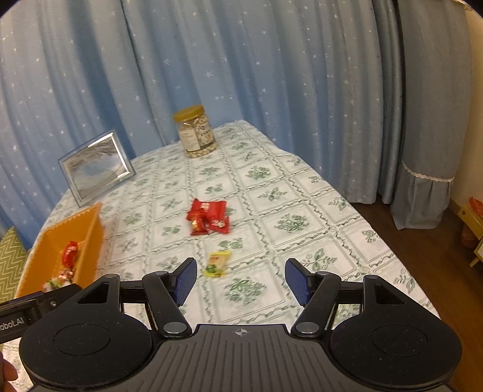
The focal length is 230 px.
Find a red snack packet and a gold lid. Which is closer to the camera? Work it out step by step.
Red snack packet: pixel (217, 225), depth ~ 36.5 cm
Gold lid: pixel (188, 113), depth ~ 57.1 cm
Compare the depths: 36.5 < 57.1
Answer: red snack packet
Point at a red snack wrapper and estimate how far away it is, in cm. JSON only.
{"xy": [71, 251], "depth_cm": 37.8}
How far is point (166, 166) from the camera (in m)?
0.640
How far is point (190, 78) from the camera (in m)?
0.763
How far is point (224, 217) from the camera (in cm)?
39.6
